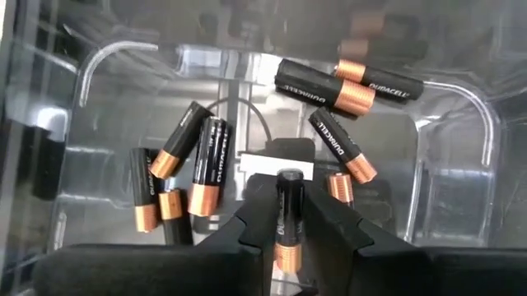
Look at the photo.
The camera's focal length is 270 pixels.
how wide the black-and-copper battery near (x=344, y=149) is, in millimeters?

11

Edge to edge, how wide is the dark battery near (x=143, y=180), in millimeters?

12

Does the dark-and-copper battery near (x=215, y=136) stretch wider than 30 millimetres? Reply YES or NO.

NO

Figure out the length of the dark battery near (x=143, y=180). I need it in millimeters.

43

